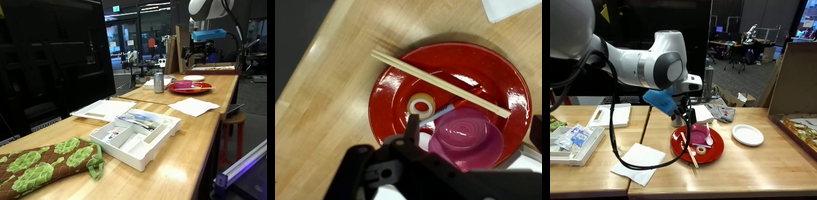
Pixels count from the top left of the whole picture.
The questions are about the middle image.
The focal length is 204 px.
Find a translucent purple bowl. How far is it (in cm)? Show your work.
Position in the image: (465, 133)
Endpoints: (437, 121), (499, 156)
Size in the image = √((499 - 437)² + (156 - 121)²) = 71 px
True size ≈ 11.9 cm
Distance = focal length · true size / size in the image = 204 · 11.9 / 71 = 34.2 cm
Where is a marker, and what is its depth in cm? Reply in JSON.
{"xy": [441, 112], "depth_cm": 33.6}
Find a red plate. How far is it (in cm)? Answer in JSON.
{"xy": [493, 62], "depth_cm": 28.2}
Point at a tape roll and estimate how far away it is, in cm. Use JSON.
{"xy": [429, 101], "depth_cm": 32.4}
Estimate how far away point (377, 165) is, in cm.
10.6
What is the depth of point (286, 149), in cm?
39.0
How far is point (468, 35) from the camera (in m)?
0.284
